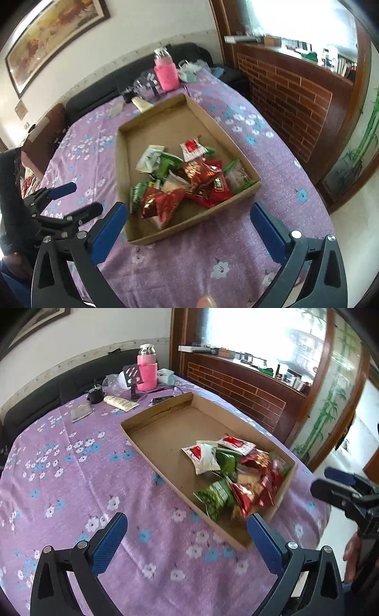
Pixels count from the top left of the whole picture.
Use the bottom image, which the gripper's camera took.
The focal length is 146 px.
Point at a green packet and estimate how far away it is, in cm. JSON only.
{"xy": [216, 497], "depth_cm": 18.8}
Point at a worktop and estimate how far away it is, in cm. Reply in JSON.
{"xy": [71, 488], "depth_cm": 21.3}
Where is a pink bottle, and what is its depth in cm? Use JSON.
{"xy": [147, 371], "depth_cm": 41.1}
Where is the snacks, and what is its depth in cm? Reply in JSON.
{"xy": [239, 479], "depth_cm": 21.2}
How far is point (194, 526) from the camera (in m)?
0.20
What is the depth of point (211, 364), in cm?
90.6
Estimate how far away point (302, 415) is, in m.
0.62
